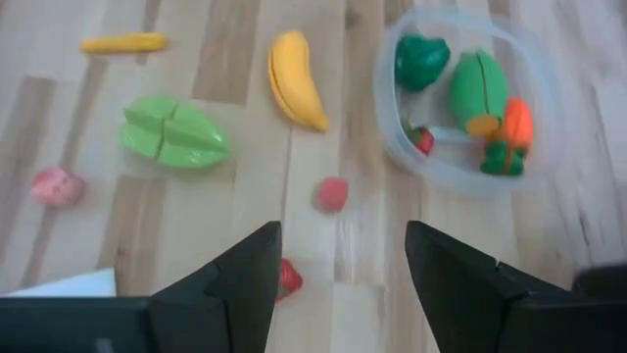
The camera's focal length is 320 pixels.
If I want to set a napkin beside the orange carrot at [517, 125] on the side away from the tiny red berry at [422, 140], which side of the orange carrot at [517, 125] is that in the image, right or left? Answer: Right
If the aim is to nudge the orange carrot at [517, 125] so it ends up nearer the tiny red berry at [422, 140], should the gripper contact the orange carrot at [517, 125] on its right or left side from the camera's perspective? Answer: Right
